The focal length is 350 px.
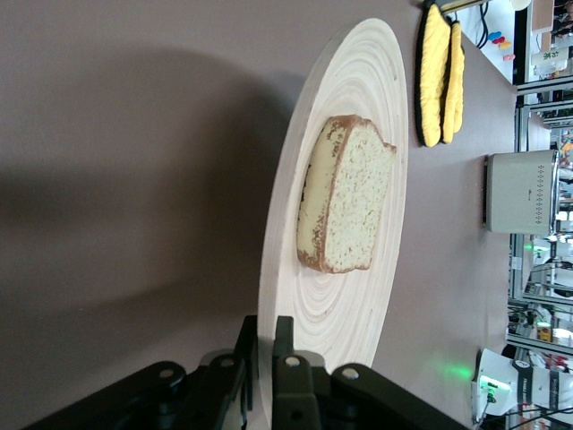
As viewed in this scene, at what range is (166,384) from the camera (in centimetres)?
10.5

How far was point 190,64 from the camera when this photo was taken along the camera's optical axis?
0.237 m

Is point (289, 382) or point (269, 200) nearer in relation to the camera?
point (289, 382)

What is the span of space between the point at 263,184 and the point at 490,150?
43.49 inches

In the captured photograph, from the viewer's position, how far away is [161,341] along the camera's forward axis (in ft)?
0.746

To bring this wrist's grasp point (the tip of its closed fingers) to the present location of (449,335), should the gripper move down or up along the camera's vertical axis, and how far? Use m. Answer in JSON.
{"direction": "down", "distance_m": 0.215}

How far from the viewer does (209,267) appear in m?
0.256

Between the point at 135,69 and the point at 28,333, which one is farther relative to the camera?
the point at 135,69

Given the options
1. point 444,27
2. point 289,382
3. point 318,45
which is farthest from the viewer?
point 444,27

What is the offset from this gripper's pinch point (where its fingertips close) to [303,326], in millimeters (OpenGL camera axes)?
(21, -13, -79)

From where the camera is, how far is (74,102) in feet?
0.601

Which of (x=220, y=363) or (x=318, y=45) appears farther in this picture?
(x=318, y=45)

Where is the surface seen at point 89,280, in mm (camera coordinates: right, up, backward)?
(-111, -35, -192)

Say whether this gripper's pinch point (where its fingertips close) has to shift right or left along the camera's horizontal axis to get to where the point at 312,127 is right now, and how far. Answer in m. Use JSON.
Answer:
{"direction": "right", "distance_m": 0.024}

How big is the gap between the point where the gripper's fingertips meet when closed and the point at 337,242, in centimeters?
8.9

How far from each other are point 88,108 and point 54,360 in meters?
0.135

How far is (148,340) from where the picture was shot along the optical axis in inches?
8.66

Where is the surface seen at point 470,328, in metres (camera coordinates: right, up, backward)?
(0.527, -0.318, -1.002)

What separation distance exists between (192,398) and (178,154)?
6.84 inches

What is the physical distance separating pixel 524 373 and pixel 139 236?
1.249m

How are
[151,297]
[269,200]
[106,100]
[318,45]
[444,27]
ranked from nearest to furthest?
[106,100] < [151,297] < [269,200] < [318,45] < [444,27]

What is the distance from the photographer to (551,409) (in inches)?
39.19

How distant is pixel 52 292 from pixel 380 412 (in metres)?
0.171

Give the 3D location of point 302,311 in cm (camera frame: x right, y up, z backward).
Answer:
(0.9, -6.4, -23.9)

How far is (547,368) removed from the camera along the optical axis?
1042 mm

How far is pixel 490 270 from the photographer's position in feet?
4.031

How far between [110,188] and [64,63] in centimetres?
6.8
